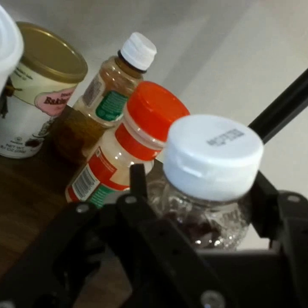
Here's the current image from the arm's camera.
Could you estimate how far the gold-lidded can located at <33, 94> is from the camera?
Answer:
Close to 9.6in.
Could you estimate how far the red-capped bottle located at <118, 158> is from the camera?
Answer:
Close to 9.8in.
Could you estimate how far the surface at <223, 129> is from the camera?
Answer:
Close to 5.6in.
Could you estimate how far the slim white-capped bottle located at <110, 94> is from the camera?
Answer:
Close to 11.2in.
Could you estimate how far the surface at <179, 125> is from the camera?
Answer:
Close to 5.4in.
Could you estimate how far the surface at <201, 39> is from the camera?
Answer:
Close to 18.2in.
